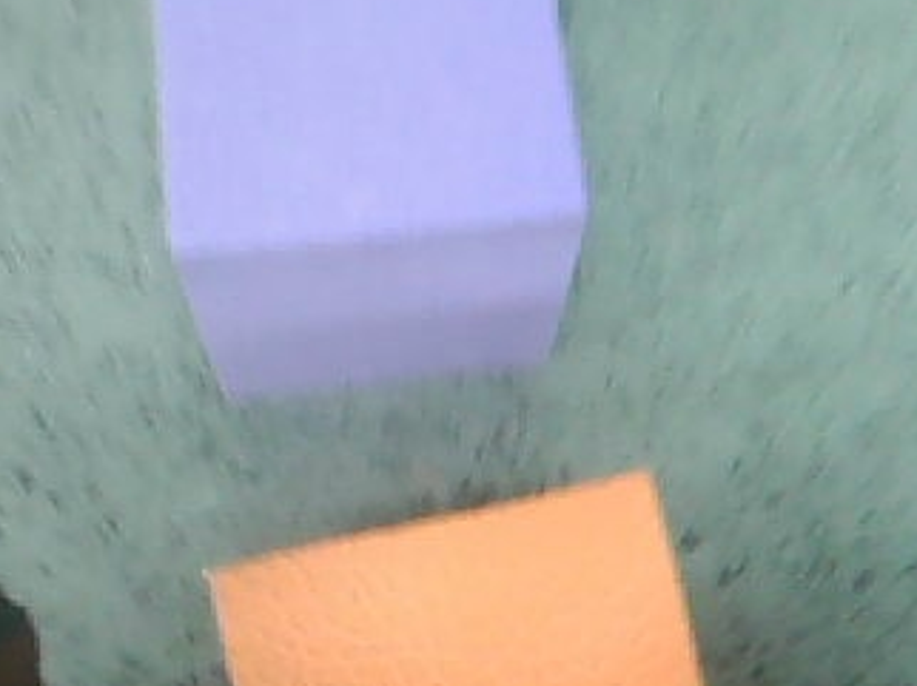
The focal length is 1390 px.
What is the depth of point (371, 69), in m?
0.207
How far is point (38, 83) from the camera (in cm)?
27.0
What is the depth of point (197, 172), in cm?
19.9
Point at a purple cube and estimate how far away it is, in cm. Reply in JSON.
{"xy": [374, 169], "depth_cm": 20.1}
